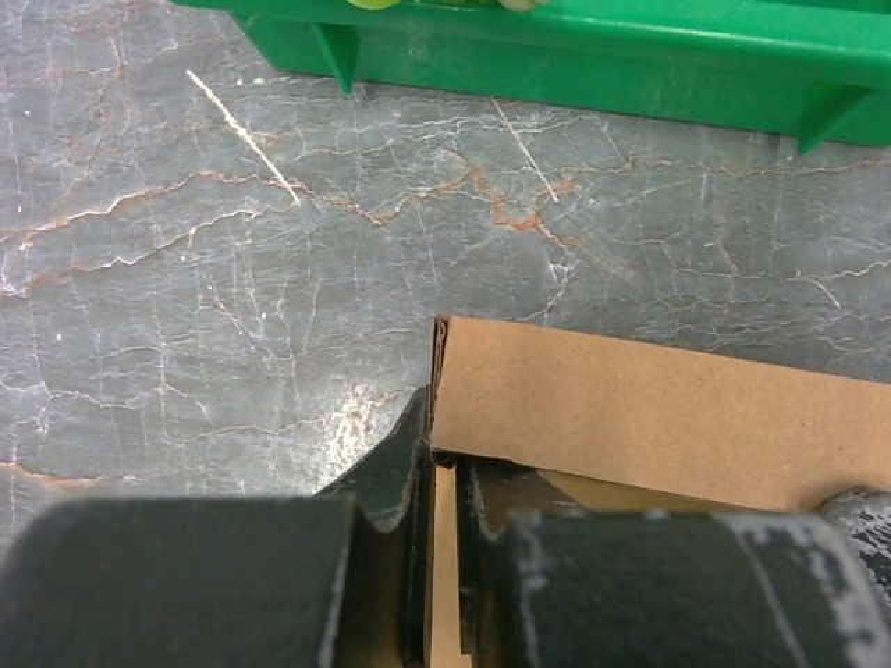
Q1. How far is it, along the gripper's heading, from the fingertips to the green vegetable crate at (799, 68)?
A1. Approx. 4.9 centimeters

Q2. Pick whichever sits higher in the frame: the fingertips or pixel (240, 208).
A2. Pixel (240, 208)

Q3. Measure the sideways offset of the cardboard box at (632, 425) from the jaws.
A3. Right 3.2 centimeters

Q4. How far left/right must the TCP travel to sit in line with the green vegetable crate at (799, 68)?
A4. Right 8.5 centimeters

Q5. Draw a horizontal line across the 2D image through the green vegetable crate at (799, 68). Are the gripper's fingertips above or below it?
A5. Below

